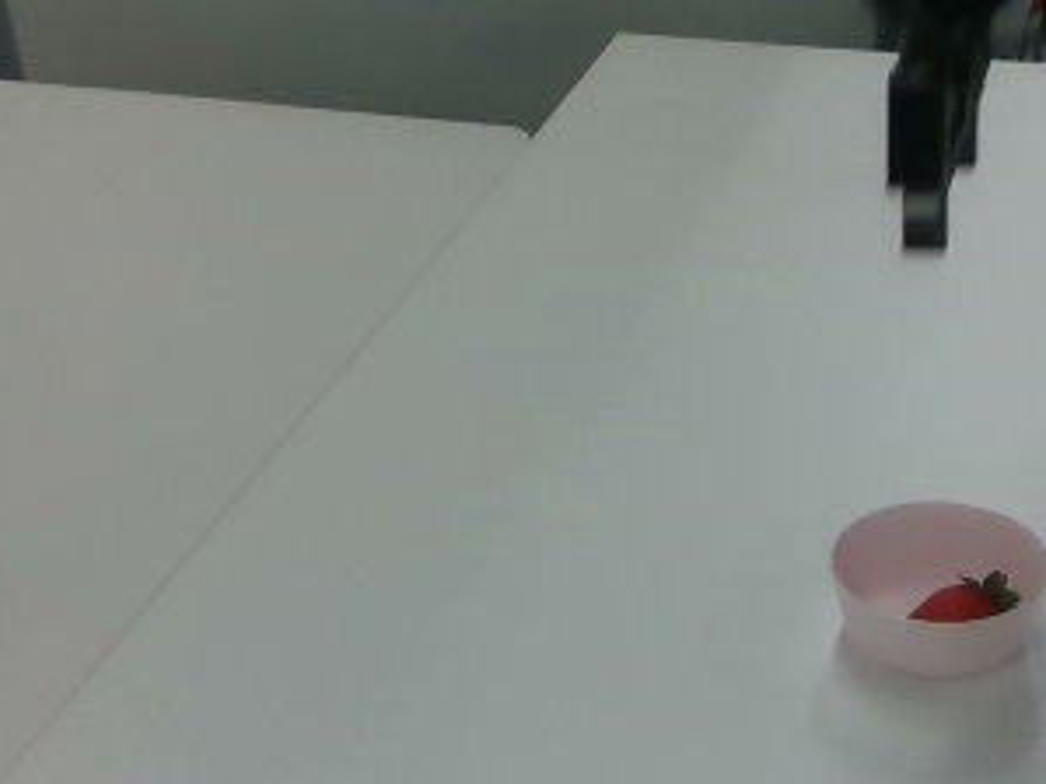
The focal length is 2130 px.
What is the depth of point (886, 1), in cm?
99.6
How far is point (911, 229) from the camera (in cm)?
103.7
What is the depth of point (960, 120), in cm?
101.3
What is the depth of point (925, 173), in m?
1.003
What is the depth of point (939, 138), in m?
0.987
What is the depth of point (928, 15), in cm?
98.7
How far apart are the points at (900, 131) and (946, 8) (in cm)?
5.9
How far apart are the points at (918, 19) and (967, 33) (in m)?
0.050
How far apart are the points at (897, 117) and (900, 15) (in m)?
0.049
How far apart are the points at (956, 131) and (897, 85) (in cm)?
5.0
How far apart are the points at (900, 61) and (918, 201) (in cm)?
6.7
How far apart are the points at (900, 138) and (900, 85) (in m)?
0.025
